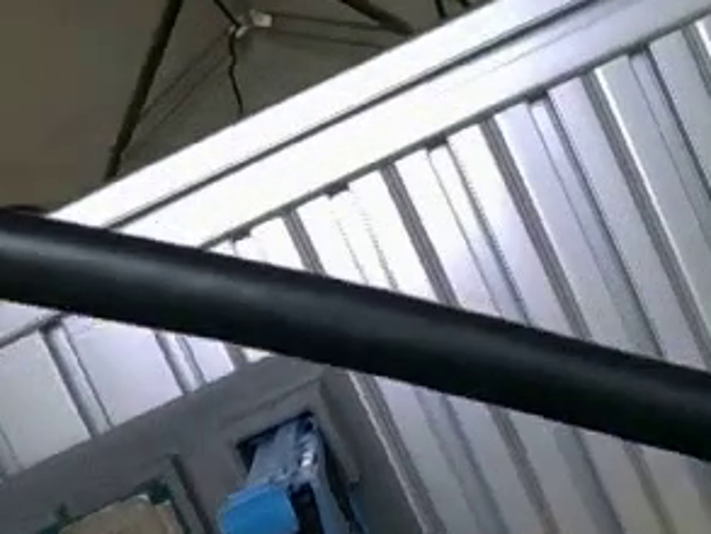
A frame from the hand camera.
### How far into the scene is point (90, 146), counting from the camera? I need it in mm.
I'd estimate 1180 mm.

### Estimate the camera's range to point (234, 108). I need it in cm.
113.3 cm from the camera.

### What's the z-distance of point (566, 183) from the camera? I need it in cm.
36.0 cm or so.

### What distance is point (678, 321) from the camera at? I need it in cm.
About 35.9 cm.

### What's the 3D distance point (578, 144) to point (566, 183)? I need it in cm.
Roughly 1.5 cm.

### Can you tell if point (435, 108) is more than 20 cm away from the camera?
Yes

